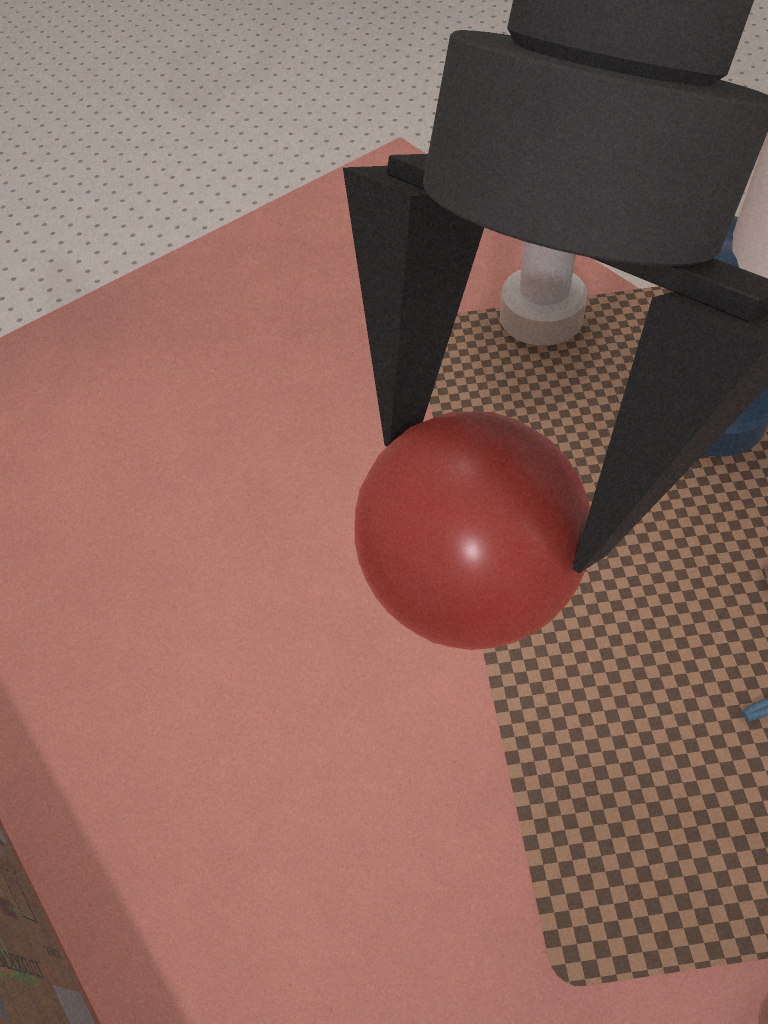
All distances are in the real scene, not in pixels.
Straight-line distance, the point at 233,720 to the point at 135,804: 7.6 centimetres.
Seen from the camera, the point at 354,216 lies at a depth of 25.9 centimetres.
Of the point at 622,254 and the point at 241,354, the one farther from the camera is the point at 241,354.
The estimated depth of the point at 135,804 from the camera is 50.4 centimetres.
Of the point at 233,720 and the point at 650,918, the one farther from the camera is the point at 233,720.
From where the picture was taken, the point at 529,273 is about 67.1 centimetres away.
